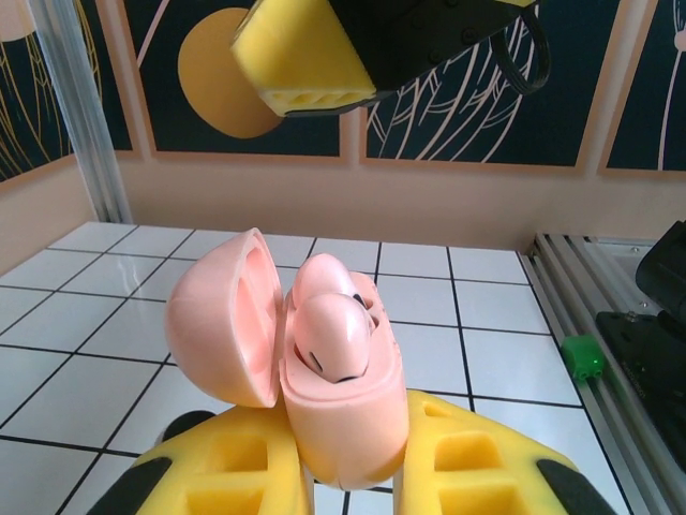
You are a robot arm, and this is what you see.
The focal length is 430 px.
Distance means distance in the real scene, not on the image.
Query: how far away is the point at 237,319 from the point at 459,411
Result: 4.4 centimeters
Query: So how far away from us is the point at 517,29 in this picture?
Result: 54.7 centimeters
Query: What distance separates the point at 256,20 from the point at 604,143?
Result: 62.2 centimeters
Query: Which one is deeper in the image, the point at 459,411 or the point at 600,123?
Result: The point at 600,123
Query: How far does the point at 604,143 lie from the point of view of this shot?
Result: 59.9 centimeters
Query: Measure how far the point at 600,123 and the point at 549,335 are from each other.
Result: 32.8 centimeters
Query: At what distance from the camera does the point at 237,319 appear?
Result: 6.7 centimeters
